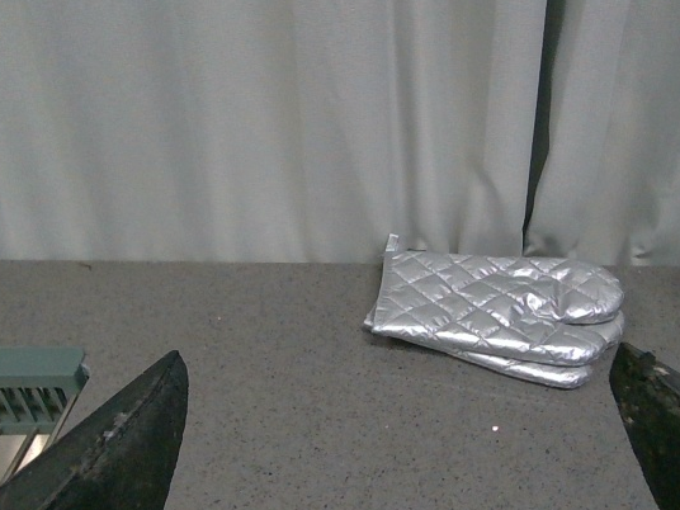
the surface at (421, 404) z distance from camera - 17.5in
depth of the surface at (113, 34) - 19.9in
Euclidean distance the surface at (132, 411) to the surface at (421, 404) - 15.6in
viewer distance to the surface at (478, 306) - 20.2in
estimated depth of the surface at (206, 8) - 19.4in
